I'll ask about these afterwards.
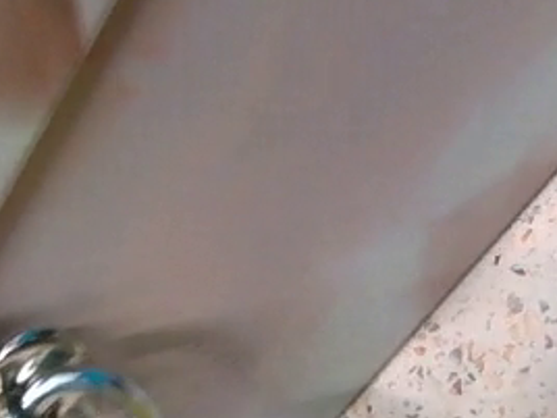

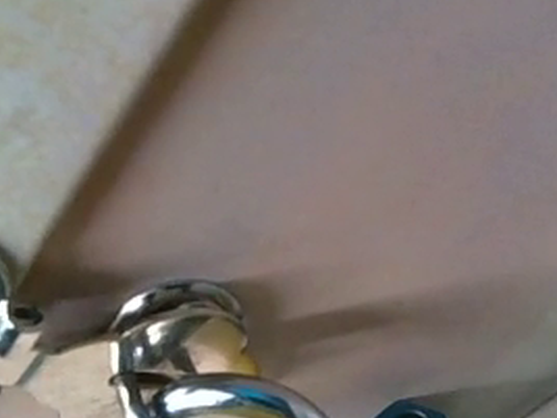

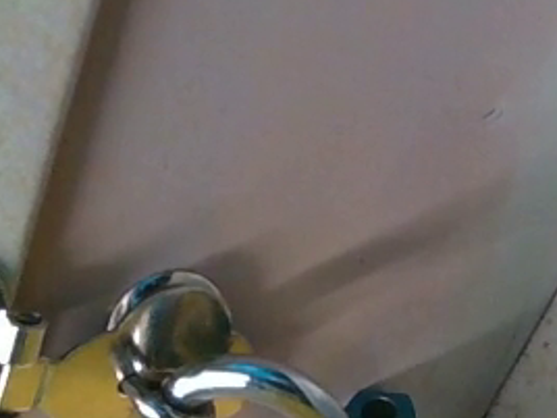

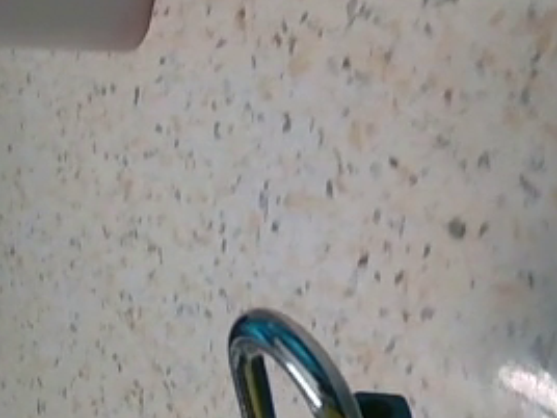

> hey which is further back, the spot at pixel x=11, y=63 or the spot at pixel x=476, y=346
It would be the spot at pixel x=11, y=63.
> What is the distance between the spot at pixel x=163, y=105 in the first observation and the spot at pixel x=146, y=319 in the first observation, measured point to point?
About 33mm apart.
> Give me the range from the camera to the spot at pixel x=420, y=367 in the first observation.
Depth: 135mm.
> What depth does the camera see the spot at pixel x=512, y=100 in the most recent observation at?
I'd estimate 120mm.
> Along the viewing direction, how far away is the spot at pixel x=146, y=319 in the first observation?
It's 115mm away.
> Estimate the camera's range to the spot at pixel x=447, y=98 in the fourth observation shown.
Close to 129mm.
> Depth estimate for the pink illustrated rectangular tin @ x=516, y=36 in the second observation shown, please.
Estimated at 60mm.
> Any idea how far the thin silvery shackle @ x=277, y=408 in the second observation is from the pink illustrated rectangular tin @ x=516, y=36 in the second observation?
That's roughly 38mm.
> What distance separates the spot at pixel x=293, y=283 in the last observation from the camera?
Approximately 165mm.
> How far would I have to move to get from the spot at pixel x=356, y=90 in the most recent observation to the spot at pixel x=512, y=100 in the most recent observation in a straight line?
Roughly 34mm.
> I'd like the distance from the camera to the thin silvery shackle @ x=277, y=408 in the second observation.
It's roughly 72mm from the lens.
